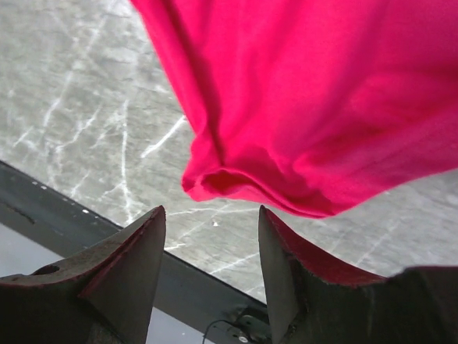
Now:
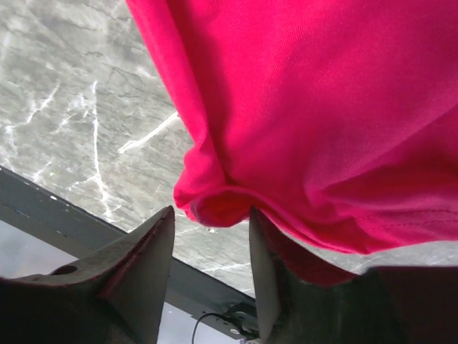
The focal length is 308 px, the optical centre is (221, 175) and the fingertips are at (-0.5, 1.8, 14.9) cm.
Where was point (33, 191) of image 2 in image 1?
[69, 206]
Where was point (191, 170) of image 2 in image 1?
[195, 158]
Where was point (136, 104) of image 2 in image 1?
[154, 114]
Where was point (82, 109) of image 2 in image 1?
[116, 123]
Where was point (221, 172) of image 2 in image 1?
[217, 157]
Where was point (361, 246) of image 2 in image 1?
[328, 210]
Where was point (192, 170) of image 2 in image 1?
[195, 157]
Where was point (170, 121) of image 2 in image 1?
[179, 124]
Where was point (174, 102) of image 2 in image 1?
[181, 105]
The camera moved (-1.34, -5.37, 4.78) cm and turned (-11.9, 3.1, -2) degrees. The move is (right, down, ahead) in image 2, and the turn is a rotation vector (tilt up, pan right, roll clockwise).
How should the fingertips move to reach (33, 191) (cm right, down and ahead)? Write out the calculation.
Same point in image 1: (69, 206)
Lens distortion: small
With the camera's turn undone = (69, 206) rotated by (11.9, -3.1, 2) degrees = (47, 136)
Shift in y = 136 − 191 = -55 px
Pixels from centre = 136 − 175 = -39 px
Depth = (focal length × move down − pixels from centre × move ahead) / shift = (308 × (-5.37) − (-39) × 4.78) / (-55) = (-1653.96 − (-186.42)) / (-55) = -1467.54 / (-55) = 26.7 cm
Right of the camera = (x − centre x) × depth / focal length = (33 − 221) × 26.7 / 308 = -16.3 cm
Down from the camera = (y − centre y) × depth / focal length = (191 − 175) × 26.7 / 308 = 1.4 cm
Offset = (right, down, depth) − fingertips = (-16.3, 1.4, 26.7) − (-0.5, 1.8, 14.9) = (-15.8, -0.4, 11.8) cm
Between the fingers? no
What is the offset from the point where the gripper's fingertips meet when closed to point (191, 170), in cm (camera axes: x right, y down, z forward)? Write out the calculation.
Same point in image 1: (195, 158)
Lens distortion: small
With the camera's turn undone = (195, 158) rotated by (11.9, -3.1, 2) degrees = (179, 91)
Shift in y = 91 − 170 = -79 px
Pixels from centre = 91 − 175 = -84 px
Depth = (focal length × move down − pixels from centre × move ahead) / shift = (308 × (-5.37) − (-84) × 4.78) / (-79) = (-1653.96 − (-401.52)) / (-79) = -1252.44 / (-79) = 15.9 cm
Right of the camera = (x − centre x) × depth / focal length = (191 − 221) × 15.9 / 308 = -1.5 cm
Down from the camera = (y − centre y) × depth / focal length = (170 − 175) × 15.9 / 308 = -0.3 cm
Offset = (right, down, depth) − fingertips = (-1.5, -0.3, 15.9) − (-0.5, 1.8, 14.9) = (-1.0, -2.1, 1.0) cm
Between the fingers? no
